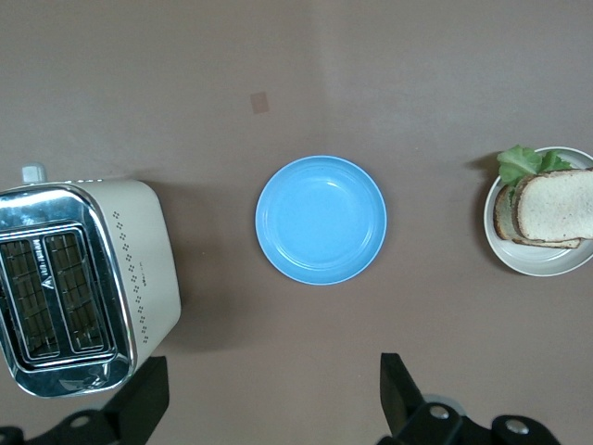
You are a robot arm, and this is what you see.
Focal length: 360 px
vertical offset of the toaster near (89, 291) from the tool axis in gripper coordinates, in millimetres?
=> down: 32 millimetres
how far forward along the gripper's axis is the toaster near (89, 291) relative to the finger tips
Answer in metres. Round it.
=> 0.24 metres
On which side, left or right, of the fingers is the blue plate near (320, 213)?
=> right
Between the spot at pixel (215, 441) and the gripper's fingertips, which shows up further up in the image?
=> the gripper's fingertips
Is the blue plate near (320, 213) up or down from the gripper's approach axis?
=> up
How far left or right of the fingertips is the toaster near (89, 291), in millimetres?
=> left: 227 millimetres
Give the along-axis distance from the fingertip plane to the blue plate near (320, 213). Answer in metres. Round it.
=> 0.40 metres
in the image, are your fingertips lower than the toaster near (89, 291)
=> yes
